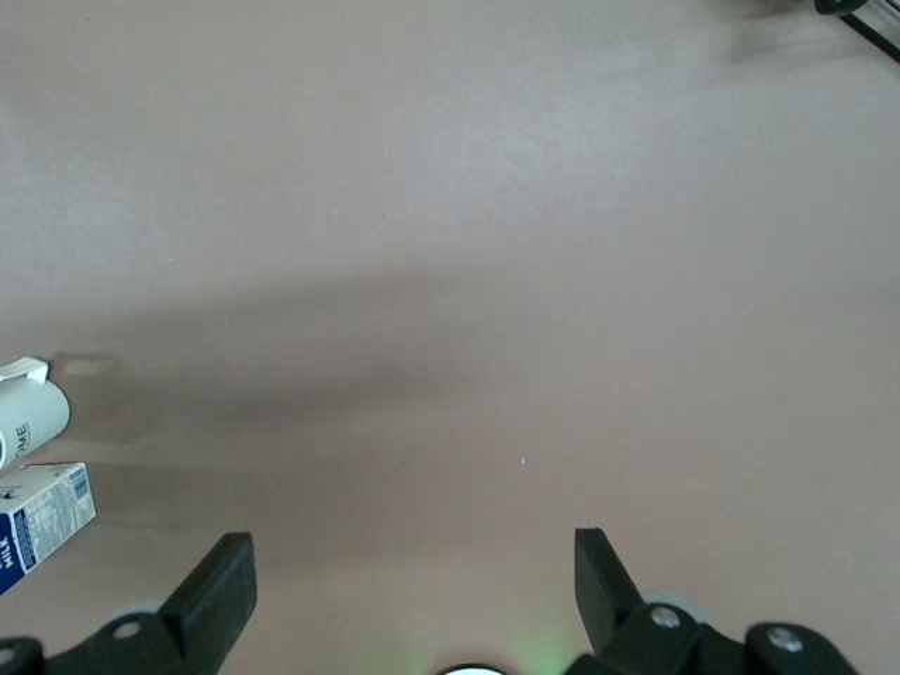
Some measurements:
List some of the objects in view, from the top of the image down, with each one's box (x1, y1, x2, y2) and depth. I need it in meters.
- white mug: [0, 357, 70, 470]; 0.545 m
- blue and white box: [0, 463, 96, 595]; 0.547 m

